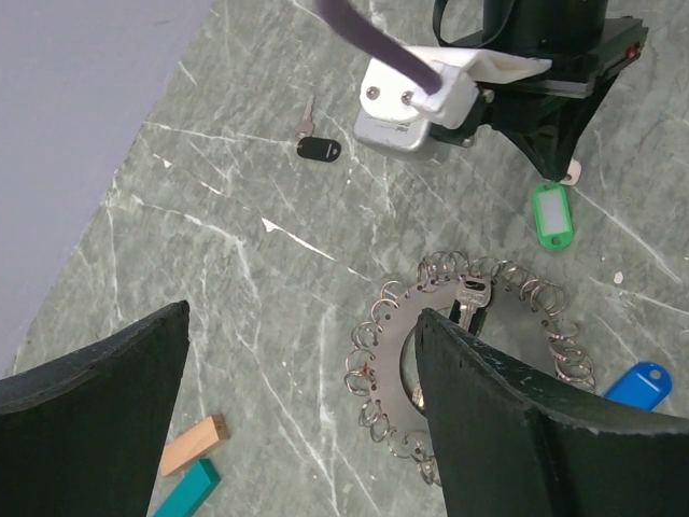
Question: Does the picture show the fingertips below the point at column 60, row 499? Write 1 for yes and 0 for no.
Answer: 0

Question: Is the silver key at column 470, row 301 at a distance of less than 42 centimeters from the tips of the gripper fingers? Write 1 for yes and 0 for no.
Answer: 1

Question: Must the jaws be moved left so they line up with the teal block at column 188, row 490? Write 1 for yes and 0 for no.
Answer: 1

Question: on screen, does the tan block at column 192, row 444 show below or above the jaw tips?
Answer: below

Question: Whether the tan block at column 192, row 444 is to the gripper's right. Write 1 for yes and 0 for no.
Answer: 0

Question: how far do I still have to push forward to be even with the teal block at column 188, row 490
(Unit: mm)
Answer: 20 millimeters

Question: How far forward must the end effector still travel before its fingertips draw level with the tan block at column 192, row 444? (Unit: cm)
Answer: 5.5 centimeters

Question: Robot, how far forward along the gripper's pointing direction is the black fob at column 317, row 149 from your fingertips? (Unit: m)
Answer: 0.289 meters

